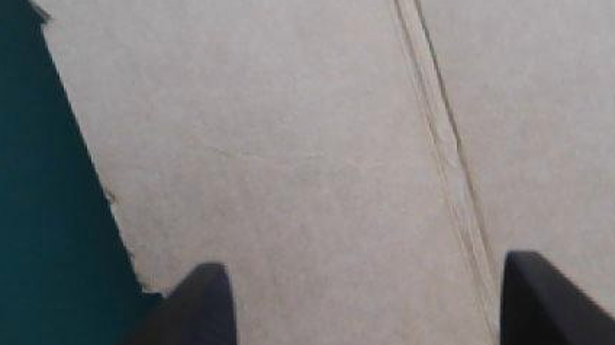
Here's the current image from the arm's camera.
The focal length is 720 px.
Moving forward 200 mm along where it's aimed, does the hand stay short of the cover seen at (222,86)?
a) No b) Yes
a
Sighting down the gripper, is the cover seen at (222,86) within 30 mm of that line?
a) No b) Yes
a
